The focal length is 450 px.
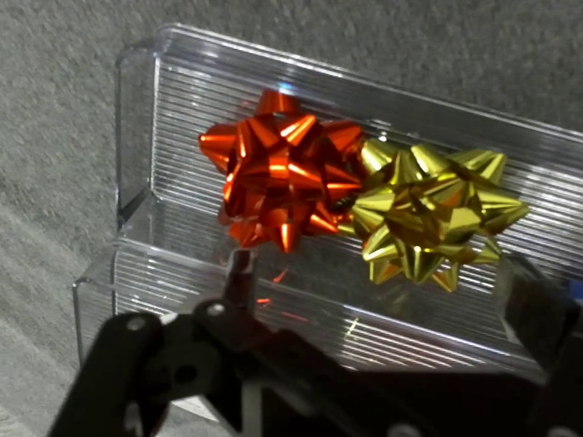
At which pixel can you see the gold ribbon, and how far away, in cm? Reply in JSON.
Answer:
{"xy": [436, 212], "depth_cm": 15.5}

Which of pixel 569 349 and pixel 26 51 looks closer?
pixel 569 349

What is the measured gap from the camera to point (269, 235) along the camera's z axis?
0.176 m

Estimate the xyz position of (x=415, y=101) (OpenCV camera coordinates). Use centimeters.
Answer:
(4.8, -4.5, 17.1)

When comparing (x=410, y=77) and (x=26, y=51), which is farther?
(x=26, y=51)

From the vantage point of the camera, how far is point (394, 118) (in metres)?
0.176

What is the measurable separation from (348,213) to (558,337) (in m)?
0.077

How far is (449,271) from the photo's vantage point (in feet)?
0.550

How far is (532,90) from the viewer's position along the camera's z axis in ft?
0.534

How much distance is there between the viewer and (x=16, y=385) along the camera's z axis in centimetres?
34.9

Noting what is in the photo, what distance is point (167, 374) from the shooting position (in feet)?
0.358

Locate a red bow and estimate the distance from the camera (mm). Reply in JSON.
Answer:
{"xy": [285, 170], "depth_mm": 157}

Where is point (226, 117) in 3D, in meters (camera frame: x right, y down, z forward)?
(-0.028, -0.043, 0.190)

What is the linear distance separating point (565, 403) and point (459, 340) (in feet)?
0.436

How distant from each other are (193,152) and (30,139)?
88 mm

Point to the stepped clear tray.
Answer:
[322,67]

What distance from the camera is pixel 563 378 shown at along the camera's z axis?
8.3 cm

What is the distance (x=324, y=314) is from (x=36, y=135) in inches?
6.49

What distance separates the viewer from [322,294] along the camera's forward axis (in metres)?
0.202

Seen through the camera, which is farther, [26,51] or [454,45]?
[26,51]
